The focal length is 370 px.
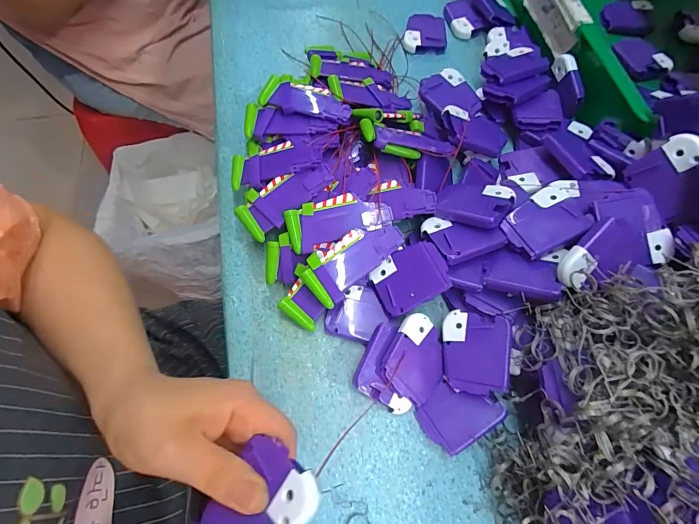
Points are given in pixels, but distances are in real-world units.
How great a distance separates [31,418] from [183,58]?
64.0 cm

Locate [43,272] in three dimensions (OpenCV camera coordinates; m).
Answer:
(-0.223, 0.008, 0.273)

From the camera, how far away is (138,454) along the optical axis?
0.192m

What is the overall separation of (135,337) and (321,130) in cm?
23.7

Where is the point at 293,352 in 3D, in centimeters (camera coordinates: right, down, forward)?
(-4.9, 7.8, 32.2)

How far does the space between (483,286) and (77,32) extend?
752mm

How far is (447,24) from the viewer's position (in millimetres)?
462

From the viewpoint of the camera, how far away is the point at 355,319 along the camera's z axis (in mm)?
323

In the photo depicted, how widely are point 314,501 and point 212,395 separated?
3.22 inches

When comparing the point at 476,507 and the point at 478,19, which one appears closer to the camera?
the point at 476,507

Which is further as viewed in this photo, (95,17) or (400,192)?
(95,17)

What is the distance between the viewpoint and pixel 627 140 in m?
0.342

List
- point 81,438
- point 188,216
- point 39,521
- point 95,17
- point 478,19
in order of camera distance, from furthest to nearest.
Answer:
point 188,216, point 95,17, point 478,19, point 81,438, point 39,521

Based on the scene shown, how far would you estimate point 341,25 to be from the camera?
46.3cm

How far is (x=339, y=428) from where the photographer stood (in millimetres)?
301

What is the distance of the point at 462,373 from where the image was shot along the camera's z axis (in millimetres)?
292

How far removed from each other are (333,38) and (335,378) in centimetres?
39.9

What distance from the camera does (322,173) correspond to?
1.094 feet

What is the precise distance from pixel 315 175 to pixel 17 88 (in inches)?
74.22

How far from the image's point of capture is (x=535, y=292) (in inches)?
11.07

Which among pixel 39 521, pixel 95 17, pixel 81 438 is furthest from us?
pixel 95 17

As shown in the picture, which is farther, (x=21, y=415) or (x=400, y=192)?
(x=400, y=192)

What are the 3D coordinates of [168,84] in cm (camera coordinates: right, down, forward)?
(-31.9, -31.5, 65.9)
